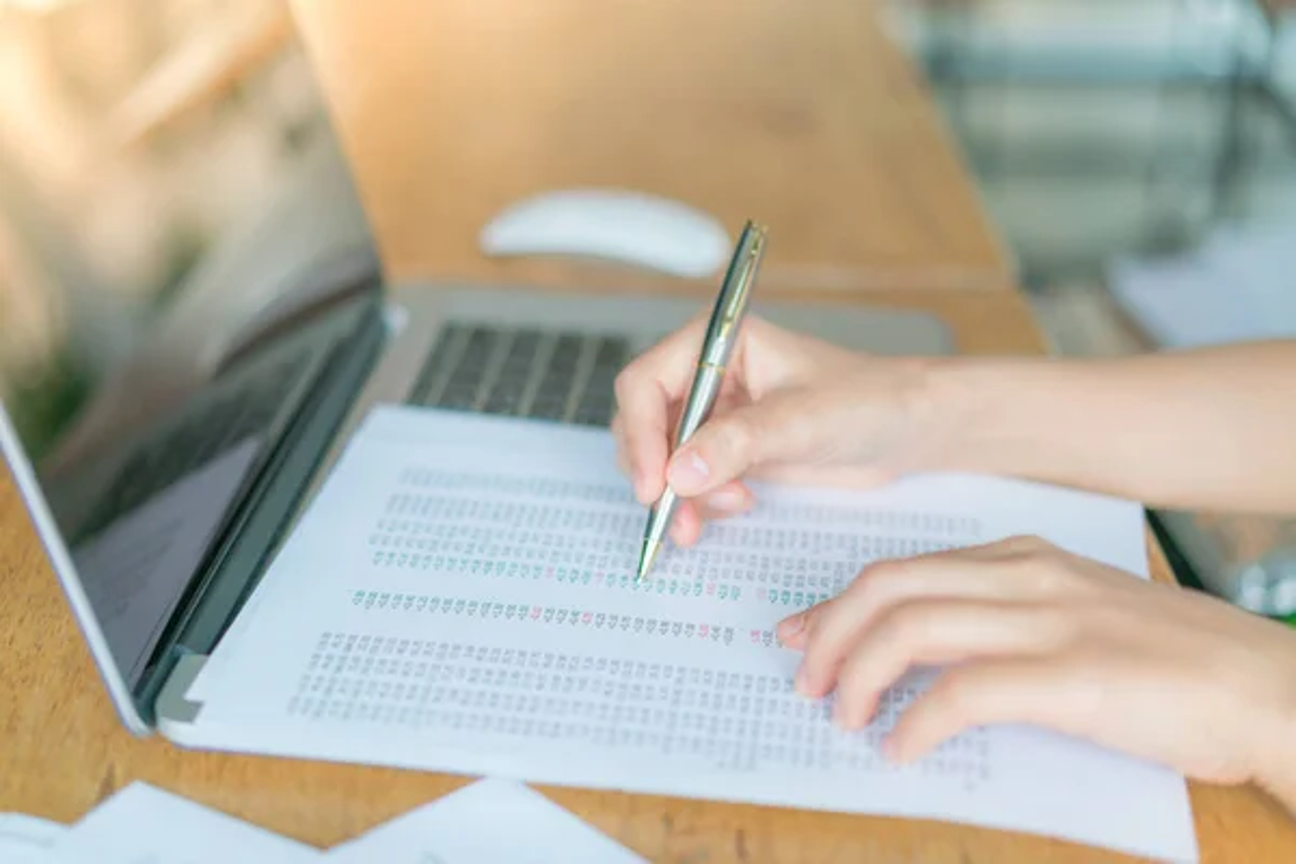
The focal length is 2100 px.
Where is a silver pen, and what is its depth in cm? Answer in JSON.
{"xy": [709, 374], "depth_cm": 71.7}
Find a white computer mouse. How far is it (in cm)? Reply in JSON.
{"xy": [612, 232], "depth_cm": 92.4}
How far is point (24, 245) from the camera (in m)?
0.624
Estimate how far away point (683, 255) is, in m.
0.917
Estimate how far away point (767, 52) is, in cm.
118.6
